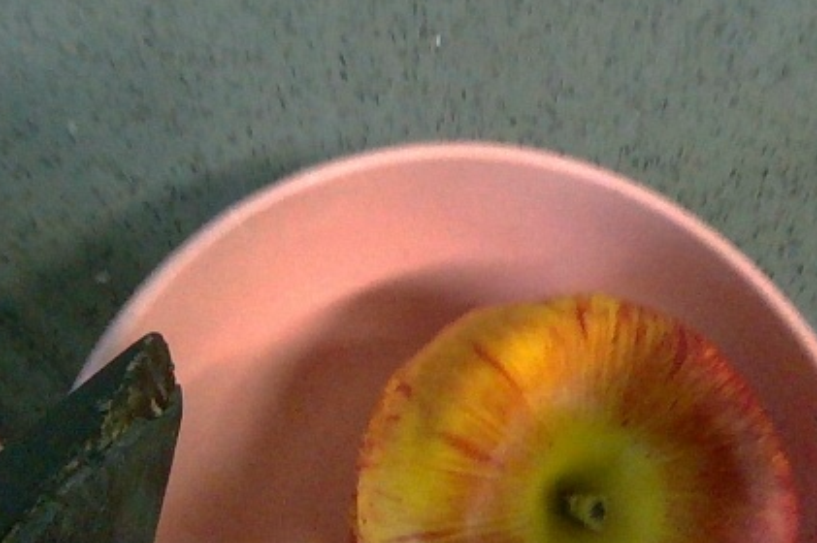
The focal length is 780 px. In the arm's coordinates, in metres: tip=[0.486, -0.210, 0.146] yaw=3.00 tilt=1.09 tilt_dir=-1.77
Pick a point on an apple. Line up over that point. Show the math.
Apple: at (577, 472)
Spot straight below the gripper: (461, 383)
Offset right in the picture: about 0.017 m
Offset up in the picture: about -0.012 m
Picture right, in the arm's axes = (cos(yaw), sin(yaw)) = (cos(3.00), sin(3.00)) = (-0.990, 0.141)
Picture up, in the arm's axes = (-sin(yaw), cos(yaw)) = (-0.141, -0.990)
Move = offset right * picture right + offset up * picture up = 0.017 * (-0.990, 0.141) + (-0.012) * (-0.141, -0.990) = (-0.015, 0.014) m
Target = tip + move = (0.486, -0.210) + (-0.015, 0.014) = (0.471, -0.196) m
Length of the move = sqrt((-0.015)^2 + 0.014^2) = 0.021 m
Lined up before the move (within 0.02 m)? 0.021 >= 0.02, so no
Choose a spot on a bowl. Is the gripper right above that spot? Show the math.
Bowl: at (284, 309)
Spot straight below the gripper: (461, 383)
Offset right in the picture: about -0.028 m
Offset up in the picture: about 0.022 m
Picture right, in the arm's axes = (cos(yaw), sin(yaw)) = (cos(3.00), sin(3.00)) = (-0.990, 0.141)
Picture up, in the arm's axes = (-sin(yaw), cos(yaw)) = (-0.141, -0.990)
Move = offset right * picture right + offset up * picture up = -0.028 * (-0.990, 0.141) + 0.022 * (-0.141, -0.990) = (0.025, -0.026) m
Target = tip + move = (0.486, -0.210) + (0.025, -0.026) = (0.511, -0.236) m
Length of the move = sqrt(0.025^2 + (-0.026)^2) = 0.036 m
Lined up (within 0.02 m)? 0.036 >= 0.02, so no
